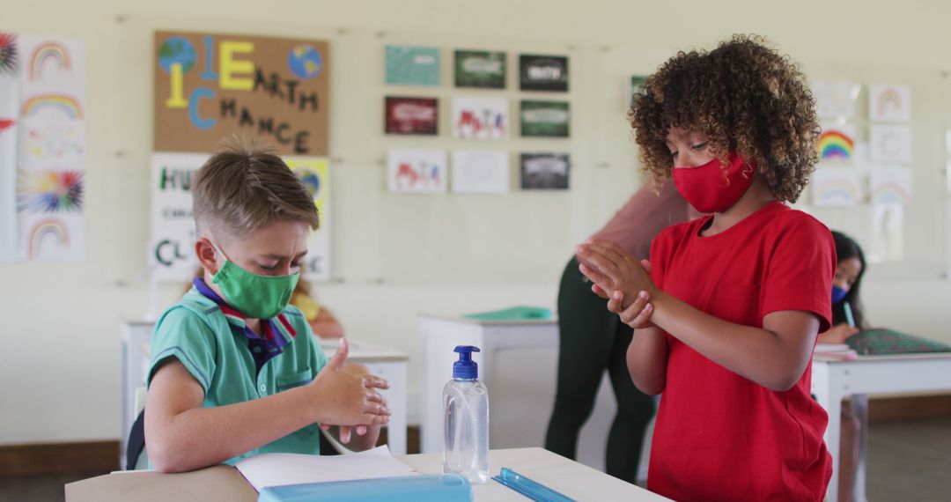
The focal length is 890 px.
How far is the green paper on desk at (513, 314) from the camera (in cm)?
342.6
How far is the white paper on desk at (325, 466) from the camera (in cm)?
95.8
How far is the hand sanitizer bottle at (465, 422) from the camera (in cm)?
107.5
